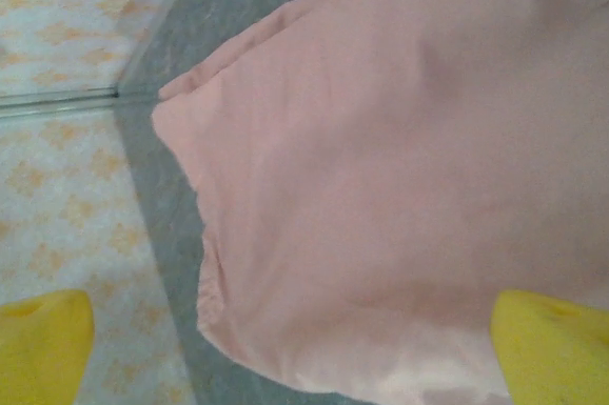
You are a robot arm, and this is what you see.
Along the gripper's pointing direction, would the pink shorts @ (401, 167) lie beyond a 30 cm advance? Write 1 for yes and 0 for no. 0
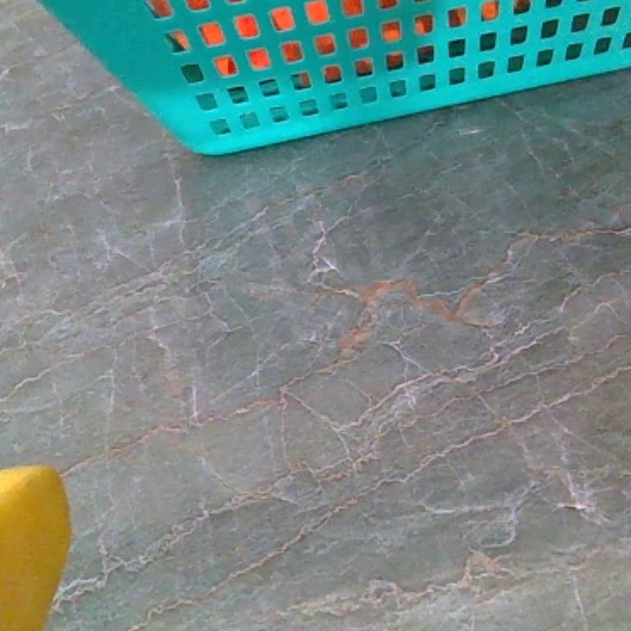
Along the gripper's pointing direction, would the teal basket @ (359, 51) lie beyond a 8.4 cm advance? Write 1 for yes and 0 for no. 1
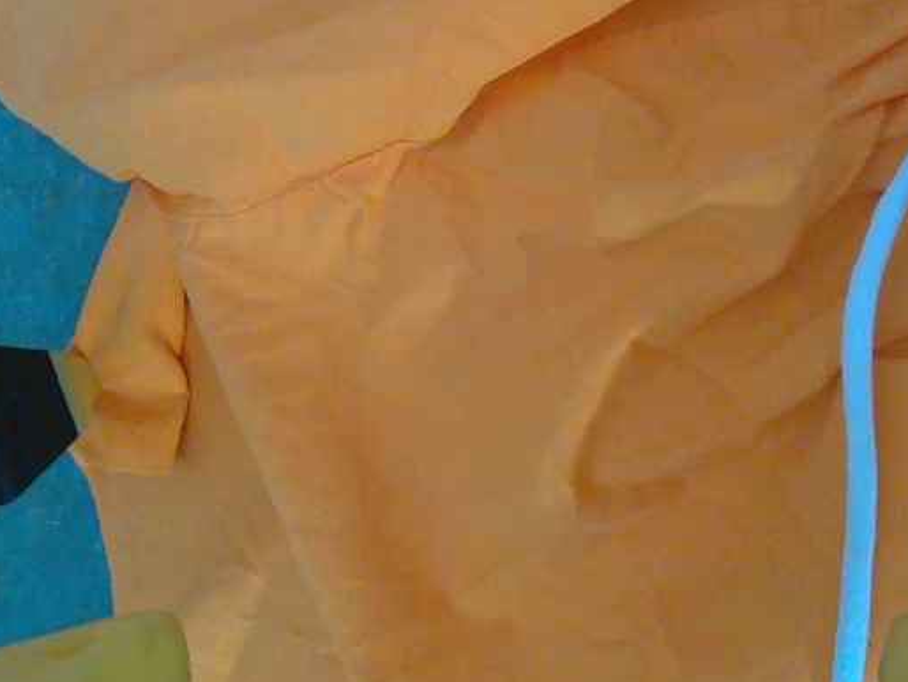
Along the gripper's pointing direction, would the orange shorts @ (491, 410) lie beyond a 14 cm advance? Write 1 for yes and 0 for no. 0
